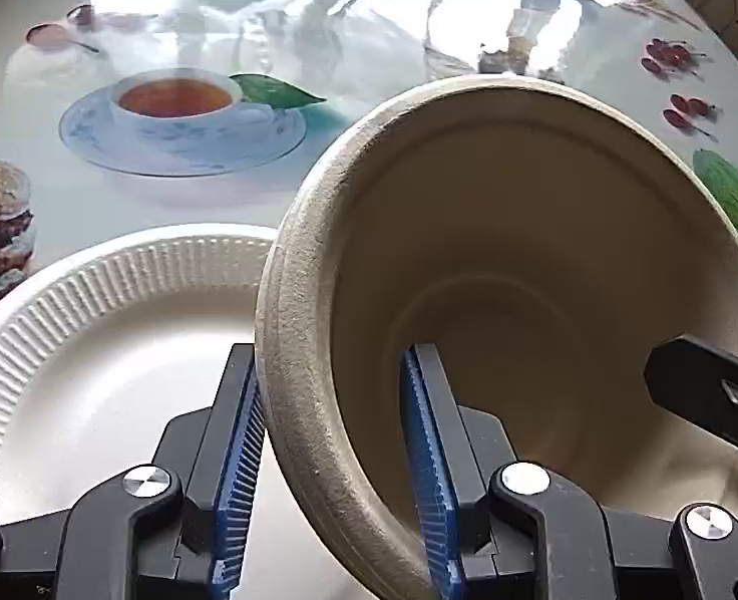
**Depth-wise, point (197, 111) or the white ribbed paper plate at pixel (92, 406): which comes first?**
The white ribbed paper plate at pixel (92, 406).

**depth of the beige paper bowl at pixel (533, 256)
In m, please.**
Around 0.170 m.

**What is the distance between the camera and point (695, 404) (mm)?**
Around 133 mm.

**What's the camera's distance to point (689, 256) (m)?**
Around 0.157 m.

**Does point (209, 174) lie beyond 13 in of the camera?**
No.

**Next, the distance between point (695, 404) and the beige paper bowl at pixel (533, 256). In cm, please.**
Around 6.3 cm.

